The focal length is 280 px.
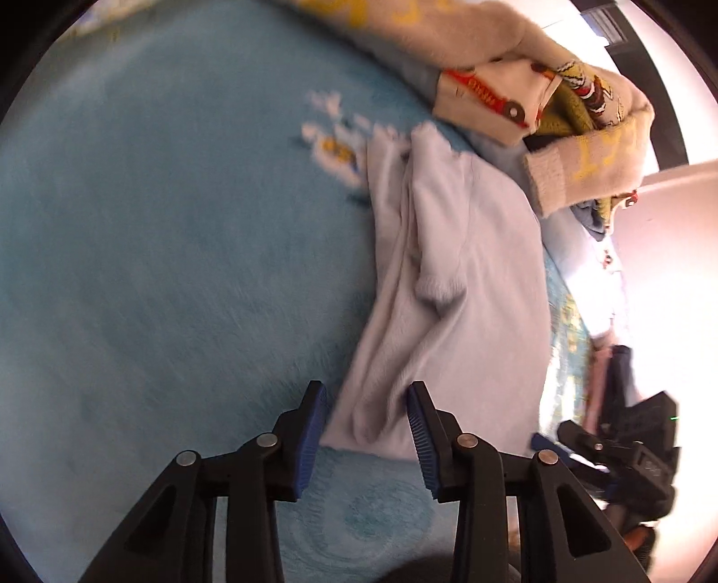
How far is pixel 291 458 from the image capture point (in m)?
0.07

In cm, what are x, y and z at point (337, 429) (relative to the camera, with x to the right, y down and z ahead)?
(-1.3, 6.2, 13.6)

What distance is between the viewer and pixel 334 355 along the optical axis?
162 mm

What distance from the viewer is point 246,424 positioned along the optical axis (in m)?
0.13

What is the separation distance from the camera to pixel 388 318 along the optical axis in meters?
0.15

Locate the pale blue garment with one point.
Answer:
(453, 287)

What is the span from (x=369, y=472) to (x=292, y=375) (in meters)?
0.08

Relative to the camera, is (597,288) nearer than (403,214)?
No

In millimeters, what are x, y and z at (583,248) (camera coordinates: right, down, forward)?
(391, -115, 362)

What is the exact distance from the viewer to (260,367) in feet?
0.46

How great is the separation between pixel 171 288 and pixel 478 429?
0.20 meters

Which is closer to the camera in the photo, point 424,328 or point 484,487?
point 484,487

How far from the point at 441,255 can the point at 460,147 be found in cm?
18.7

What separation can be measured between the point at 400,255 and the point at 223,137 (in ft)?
0.47

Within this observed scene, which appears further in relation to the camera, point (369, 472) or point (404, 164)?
point (404, 164)

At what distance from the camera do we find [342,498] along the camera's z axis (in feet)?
0.47

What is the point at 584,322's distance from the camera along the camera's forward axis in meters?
0.41

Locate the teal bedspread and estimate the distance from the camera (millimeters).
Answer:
(157, 251), 115 millimeters

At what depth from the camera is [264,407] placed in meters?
0.14
